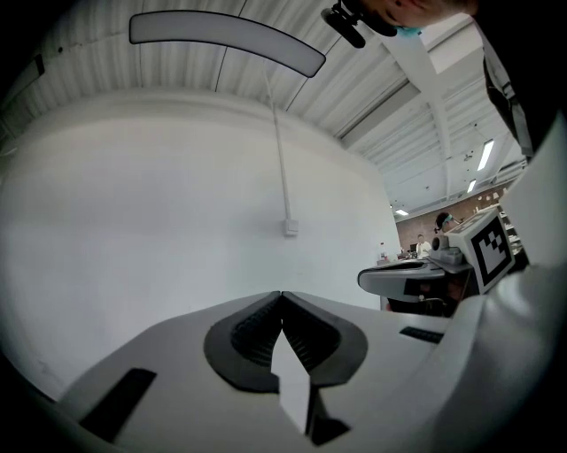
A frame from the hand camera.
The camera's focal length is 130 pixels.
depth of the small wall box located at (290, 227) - 0.679 metres
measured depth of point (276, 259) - 0.647 metres
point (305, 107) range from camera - 1.067 metres
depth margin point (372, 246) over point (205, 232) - 0.583 metres
